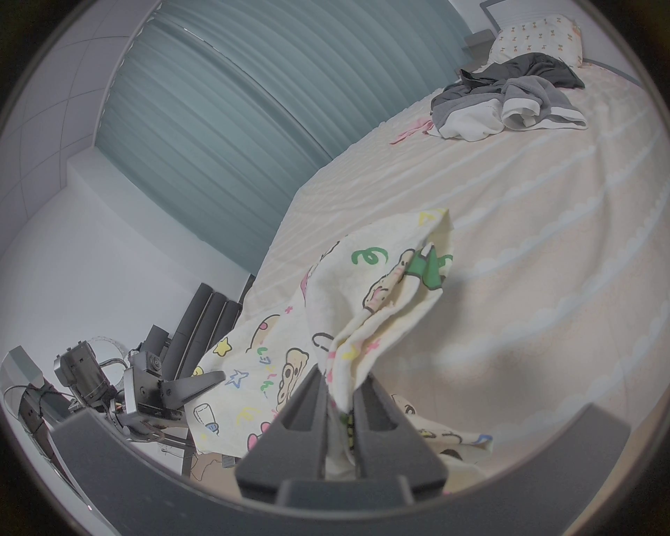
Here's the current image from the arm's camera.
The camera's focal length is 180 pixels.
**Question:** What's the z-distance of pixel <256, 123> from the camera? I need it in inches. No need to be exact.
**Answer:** 44 inches

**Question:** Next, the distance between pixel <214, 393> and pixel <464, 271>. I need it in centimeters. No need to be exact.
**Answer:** 28 centimeters

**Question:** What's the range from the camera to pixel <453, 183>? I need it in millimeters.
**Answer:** 257 millimeters

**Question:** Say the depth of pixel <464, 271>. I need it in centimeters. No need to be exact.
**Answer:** 17 centimeters

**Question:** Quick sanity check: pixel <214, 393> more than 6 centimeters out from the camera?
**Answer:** Yes

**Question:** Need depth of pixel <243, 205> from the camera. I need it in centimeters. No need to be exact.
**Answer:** 164 centimeters

